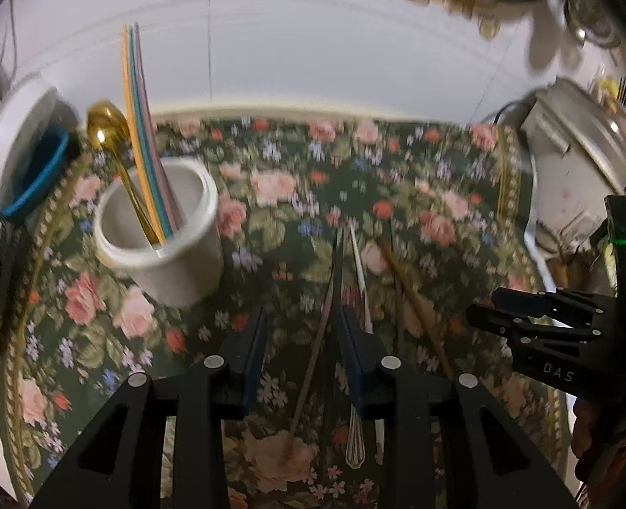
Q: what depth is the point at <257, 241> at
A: Around 25.1 centimetres
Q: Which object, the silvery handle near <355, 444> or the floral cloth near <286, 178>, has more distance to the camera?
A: The floral cloth
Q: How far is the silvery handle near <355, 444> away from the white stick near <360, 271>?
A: Around 16.3 centimetres
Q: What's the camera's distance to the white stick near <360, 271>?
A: Around 25.4 centimetres
